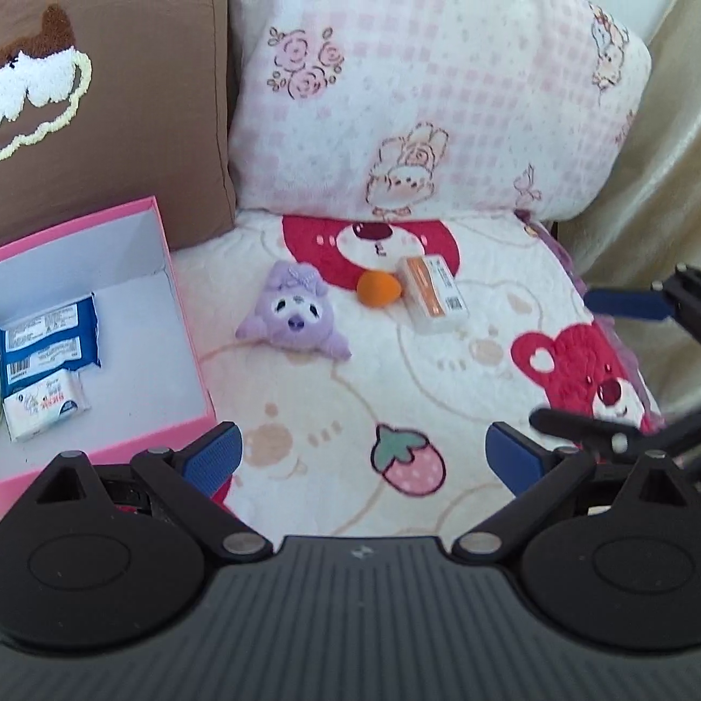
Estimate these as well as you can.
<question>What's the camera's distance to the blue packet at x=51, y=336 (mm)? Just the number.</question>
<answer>305</answer>
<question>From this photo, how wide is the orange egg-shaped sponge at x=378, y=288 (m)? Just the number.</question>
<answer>0.050</answer>
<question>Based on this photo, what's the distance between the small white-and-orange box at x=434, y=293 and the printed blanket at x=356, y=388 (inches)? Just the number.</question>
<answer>5.3</answer>
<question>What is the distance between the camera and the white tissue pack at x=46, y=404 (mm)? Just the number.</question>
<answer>278</answer>
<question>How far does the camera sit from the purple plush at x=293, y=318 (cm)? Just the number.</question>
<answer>37.1</answer>
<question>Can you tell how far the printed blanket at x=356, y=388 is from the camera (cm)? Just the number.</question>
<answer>39.1</answer>
